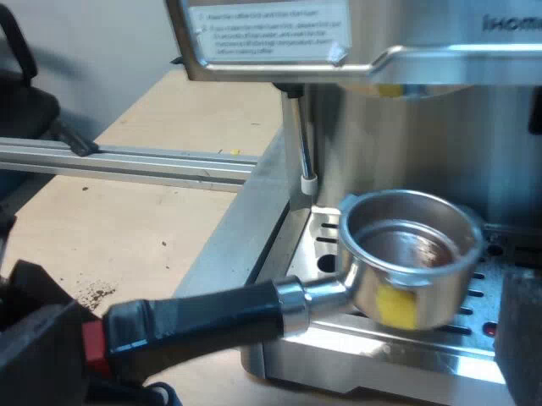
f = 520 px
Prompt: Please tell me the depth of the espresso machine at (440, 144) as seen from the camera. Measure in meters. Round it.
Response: Approx. 0.36 m

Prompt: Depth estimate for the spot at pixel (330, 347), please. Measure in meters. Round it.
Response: Approx. 0.33 m

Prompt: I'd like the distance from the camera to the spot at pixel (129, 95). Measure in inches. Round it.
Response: Approx. 48 in

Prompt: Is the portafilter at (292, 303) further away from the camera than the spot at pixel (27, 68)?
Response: No

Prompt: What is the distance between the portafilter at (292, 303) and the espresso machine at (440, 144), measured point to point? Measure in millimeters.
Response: Approx. 195 mm

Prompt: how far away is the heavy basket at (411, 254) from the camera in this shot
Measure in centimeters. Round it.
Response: Approx. 24 cm

